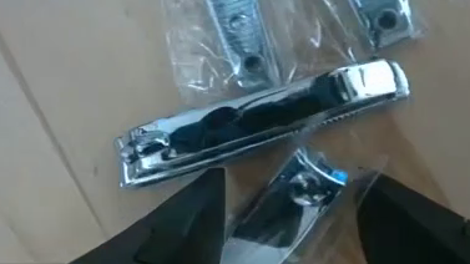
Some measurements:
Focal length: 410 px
<question>Is the thin metal clipper at column 187, row 142 located on the left relative to the gripper in this image? Write 1 for yes and 0 for no.</question>
<answer>1</answer>
<question>How far is the thin metal clipper at column 187, row 142 from me, looking through this camera (millimetres)?</question>
<answer>101 millimetres</answer>
<question>To aim straight at the thin metal clipper at column 187, row 142, how far up or down in the gripper's frame should the gripper travel (millimetres)?</question>
<answer>15 millimetres up</answer>
